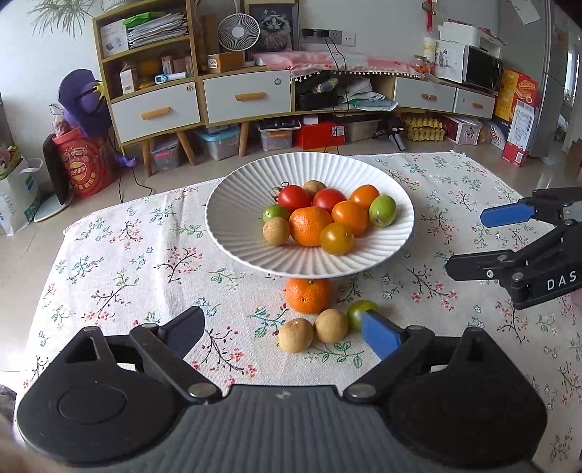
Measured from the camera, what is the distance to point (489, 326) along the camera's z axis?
19.4 cm

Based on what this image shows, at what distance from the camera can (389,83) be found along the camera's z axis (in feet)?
3.575

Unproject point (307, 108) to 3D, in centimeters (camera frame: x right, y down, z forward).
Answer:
(11.0, -61.7, 107.8)

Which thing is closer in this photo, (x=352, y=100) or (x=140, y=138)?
(x=140, y=138)

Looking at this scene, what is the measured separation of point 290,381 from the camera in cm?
17.9

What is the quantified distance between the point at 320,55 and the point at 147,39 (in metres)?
0.736

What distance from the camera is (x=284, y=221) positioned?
0.246 m

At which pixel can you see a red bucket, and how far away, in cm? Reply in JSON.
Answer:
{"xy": [83, 167], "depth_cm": 95.1}

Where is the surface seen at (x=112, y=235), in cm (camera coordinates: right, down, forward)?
(-22.4, -1.7, 30.7)

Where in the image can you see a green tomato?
(355, 312)

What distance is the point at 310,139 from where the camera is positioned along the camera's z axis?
1190mm

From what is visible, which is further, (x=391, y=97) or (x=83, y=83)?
(x=391, y=97)

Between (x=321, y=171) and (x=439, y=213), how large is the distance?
172mm

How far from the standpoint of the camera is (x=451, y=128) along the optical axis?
4.444ft

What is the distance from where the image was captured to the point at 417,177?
15.21 inches

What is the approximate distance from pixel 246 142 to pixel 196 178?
0.285 metres

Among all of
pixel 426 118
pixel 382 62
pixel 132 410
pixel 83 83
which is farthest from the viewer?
pixel 426 118

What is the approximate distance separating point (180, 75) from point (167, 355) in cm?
112.7

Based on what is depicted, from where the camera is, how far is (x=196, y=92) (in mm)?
904

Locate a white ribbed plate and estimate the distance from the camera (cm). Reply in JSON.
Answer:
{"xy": [255, 255], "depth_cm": 22.5}
